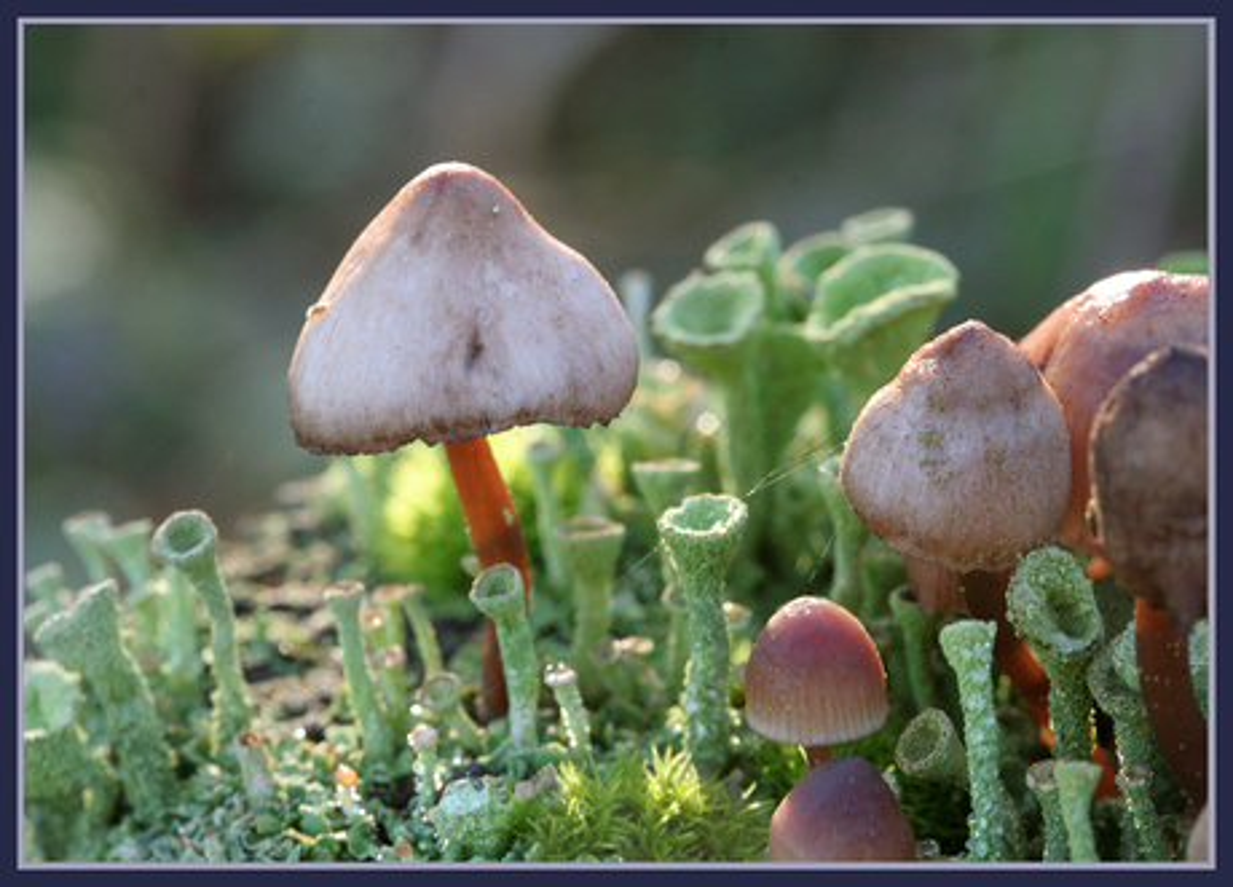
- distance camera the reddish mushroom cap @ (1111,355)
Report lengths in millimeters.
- 72 mm
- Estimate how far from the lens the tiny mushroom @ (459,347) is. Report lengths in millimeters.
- 73 mm
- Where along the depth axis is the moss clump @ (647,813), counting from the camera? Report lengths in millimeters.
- 78 mm
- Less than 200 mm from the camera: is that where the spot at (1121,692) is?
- yes
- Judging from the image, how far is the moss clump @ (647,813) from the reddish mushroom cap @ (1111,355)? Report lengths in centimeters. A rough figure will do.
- 4 cm
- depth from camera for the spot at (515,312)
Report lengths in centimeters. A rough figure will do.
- 7 cm
